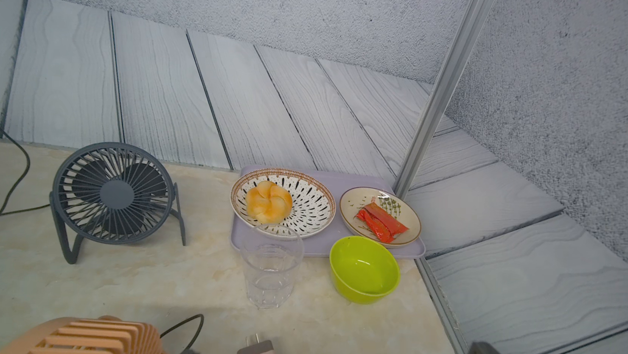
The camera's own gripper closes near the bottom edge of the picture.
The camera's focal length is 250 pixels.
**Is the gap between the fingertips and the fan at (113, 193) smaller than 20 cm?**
No.

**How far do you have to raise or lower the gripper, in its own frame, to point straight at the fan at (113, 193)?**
4.4 cm down.

